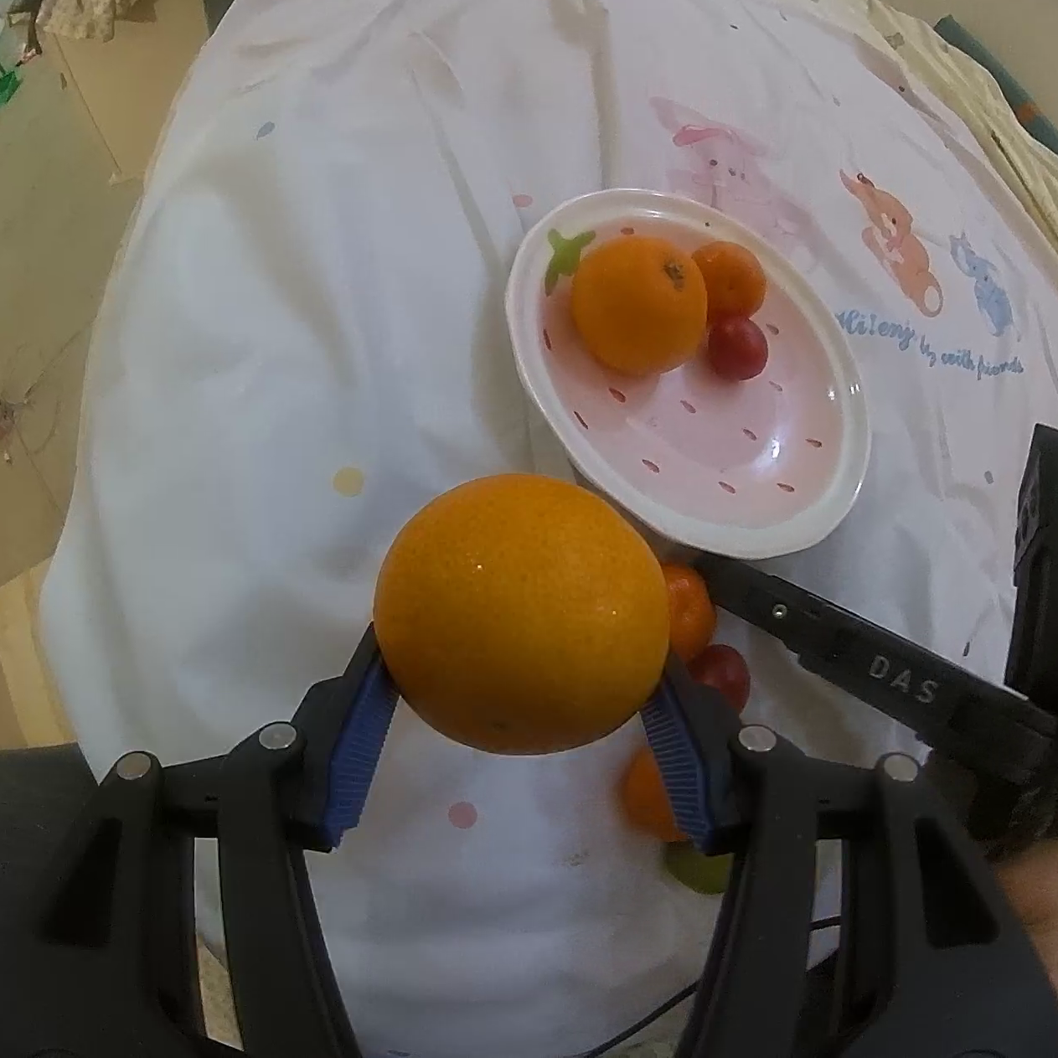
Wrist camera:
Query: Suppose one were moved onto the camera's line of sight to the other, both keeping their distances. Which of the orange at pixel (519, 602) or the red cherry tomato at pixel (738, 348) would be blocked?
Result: The red cherry tomato
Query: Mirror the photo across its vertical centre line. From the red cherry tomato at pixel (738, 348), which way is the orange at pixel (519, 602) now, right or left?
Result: Right
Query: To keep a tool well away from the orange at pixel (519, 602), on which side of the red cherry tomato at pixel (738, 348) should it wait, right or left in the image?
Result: Right
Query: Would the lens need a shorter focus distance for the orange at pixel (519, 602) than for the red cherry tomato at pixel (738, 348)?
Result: Yes
